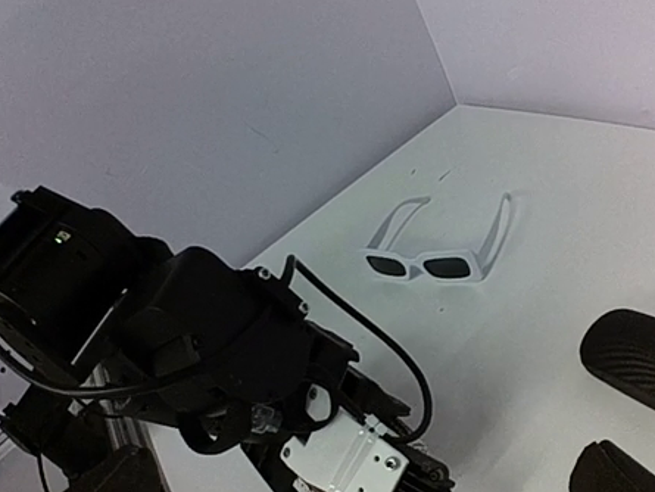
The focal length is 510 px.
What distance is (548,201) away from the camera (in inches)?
21.53

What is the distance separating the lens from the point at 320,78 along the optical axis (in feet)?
2.469

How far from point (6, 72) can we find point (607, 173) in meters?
0.751

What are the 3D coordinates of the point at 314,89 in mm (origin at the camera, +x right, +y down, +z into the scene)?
(-22, -240, 754)

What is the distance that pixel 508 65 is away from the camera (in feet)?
2.377

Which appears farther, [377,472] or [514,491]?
[514,491]

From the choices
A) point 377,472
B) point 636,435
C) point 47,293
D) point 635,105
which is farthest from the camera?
point 635,105

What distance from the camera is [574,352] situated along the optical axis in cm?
37.9

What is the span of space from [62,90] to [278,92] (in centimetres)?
31.3

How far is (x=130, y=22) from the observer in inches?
23.26

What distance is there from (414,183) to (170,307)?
0.572m

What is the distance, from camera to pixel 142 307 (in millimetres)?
200

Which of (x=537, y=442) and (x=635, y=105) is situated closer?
(x=537, y=442)

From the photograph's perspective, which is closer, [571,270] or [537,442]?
[537,442]

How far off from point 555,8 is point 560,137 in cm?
18.1

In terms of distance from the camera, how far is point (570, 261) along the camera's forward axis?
459 millimetres

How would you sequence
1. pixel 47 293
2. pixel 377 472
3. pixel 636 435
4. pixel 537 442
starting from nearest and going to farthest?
1. pixel 47 293
2. pixel 377 472
3. pixel 636 435
4. pixel 537 442

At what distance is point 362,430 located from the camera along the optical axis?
0.821 feet

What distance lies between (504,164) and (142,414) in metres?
0.560

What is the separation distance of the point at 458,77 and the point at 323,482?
2.521 feet

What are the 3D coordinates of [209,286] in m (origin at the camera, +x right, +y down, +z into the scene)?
(-0.048, 0.017, 0.203)

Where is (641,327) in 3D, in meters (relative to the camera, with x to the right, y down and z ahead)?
(0.233, 0.064, 0.326)

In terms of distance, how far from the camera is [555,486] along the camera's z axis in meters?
0.302
